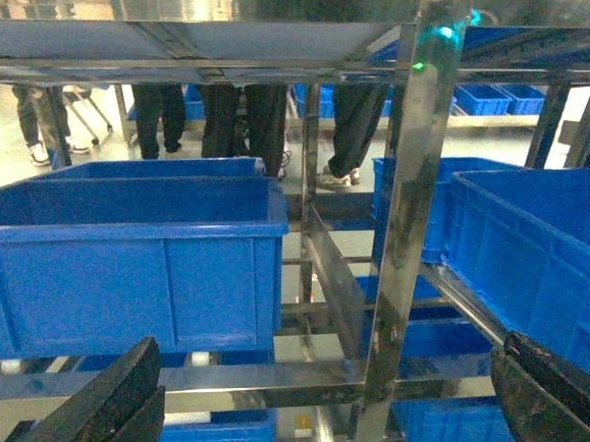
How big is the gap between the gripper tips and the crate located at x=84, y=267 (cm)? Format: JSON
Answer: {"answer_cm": 42.7}
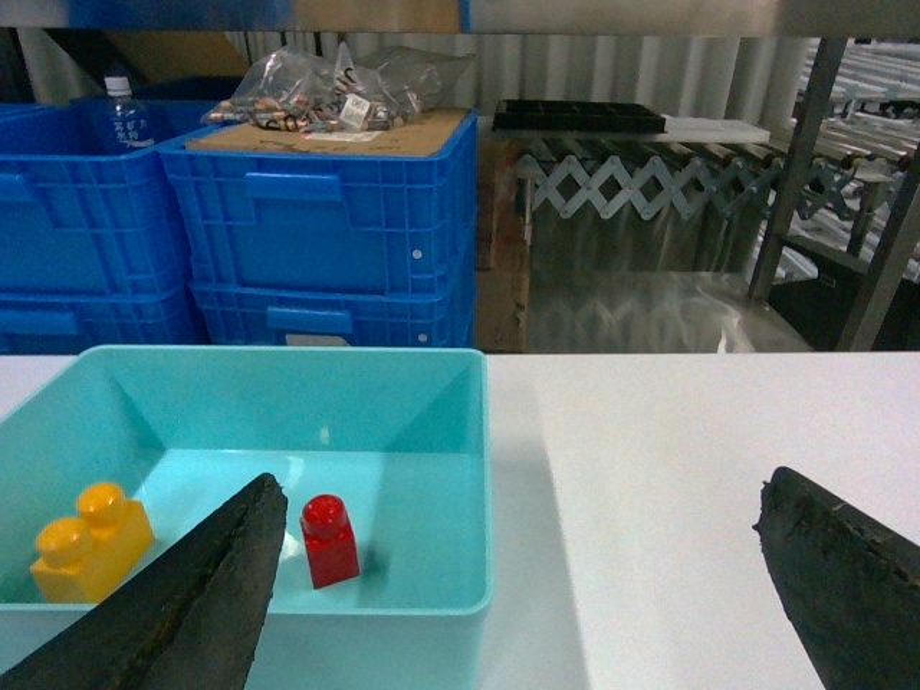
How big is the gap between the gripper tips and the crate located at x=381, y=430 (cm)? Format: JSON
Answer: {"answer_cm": 39.3}
